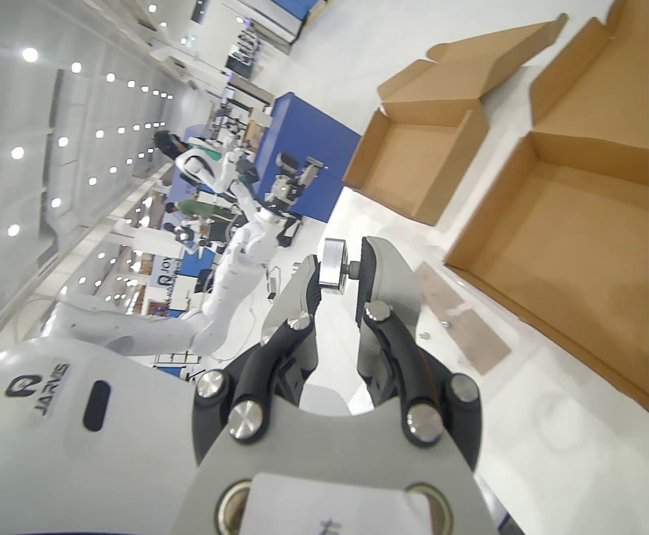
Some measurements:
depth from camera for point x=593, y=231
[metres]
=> around 0.29 m
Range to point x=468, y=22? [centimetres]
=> around 144 cm
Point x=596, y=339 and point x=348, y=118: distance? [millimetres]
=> around 2596 mm
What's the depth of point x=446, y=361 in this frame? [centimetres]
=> around 41 cm
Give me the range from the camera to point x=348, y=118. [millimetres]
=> around 2399 mm
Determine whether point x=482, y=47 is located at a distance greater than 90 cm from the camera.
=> no
